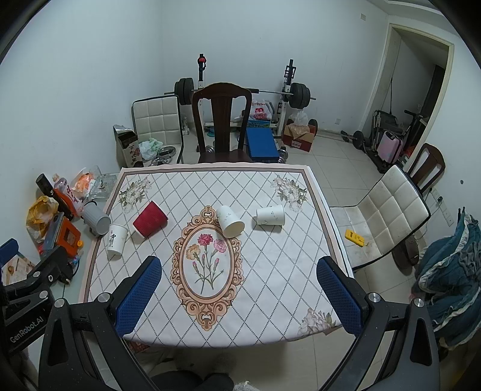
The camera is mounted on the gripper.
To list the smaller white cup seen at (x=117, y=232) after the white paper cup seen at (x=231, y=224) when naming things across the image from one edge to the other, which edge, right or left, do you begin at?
right
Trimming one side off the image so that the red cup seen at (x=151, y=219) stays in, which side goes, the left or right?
right
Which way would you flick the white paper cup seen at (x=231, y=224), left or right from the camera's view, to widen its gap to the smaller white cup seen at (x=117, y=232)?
right
